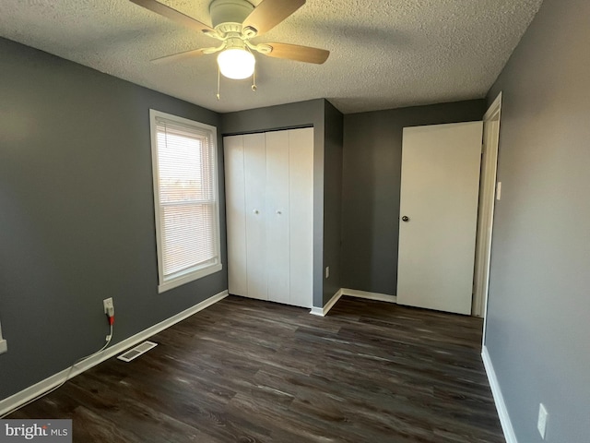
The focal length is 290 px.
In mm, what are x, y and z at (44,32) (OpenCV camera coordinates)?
(-1398, -1053, 1620)

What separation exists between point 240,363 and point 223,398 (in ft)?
1.23

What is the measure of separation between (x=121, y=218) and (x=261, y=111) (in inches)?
69.5

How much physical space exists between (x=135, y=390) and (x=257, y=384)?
0.81 metres

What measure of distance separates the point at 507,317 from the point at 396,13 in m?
1.78

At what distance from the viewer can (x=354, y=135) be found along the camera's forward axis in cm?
341

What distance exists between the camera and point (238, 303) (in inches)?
135

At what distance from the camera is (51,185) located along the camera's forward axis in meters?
1.90

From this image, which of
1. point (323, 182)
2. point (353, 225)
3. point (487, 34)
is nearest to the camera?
point (487, 34)

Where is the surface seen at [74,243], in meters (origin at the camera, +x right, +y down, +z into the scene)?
(-1.56, 0.15, 2.05)

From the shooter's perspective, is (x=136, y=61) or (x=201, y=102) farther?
(x=201, y=102)

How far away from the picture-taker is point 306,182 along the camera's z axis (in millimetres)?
3047

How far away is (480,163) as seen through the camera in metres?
2.85

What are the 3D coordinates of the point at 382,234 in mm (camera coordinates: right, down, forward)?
(1021, 157, 3398)

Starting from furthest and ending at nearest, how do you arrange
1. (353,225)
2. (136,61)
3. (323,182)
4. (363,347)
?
(353,225) > (323,182) > (363,347) > (136,61)

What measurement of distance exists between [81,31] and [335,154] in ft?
7.59

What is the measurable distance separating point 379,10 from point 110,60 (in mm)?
1765

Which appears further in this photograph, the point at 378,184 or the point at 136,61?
the point at 378,184

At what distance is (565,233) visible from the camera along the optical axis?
3.47 ft

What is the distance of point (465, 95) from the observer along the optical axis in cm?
275

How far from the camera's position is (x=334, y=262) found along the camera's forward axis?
3.39 meters

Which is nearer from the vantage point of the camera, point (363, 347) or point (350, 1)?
point (350, 1)

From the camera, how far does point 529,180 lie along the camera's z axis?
1443 millimetres
